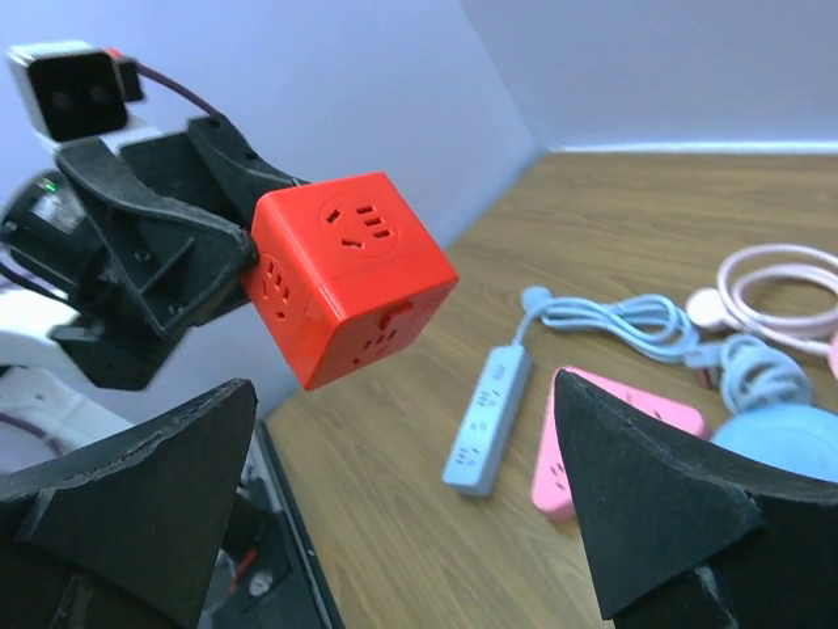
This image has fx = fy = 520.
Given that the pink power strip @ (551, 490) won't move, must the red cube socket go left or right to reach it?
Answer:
Right.
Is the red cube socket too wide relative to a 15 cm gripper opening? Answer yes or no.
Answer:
No.
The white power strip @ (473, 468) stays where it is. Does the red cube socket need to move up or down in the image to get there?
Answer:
Down.
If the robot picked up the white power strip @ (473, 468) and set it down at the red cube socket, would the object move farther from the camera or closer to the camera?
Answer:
Closer.
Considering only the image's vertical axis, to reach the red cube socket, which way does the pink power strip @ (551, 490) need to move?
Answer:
Up.
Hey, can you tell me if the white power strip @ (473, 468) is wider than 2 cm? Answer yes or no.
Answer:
Yes.
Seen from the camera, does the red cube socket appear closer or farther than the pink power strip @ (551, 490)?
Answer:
Closer.
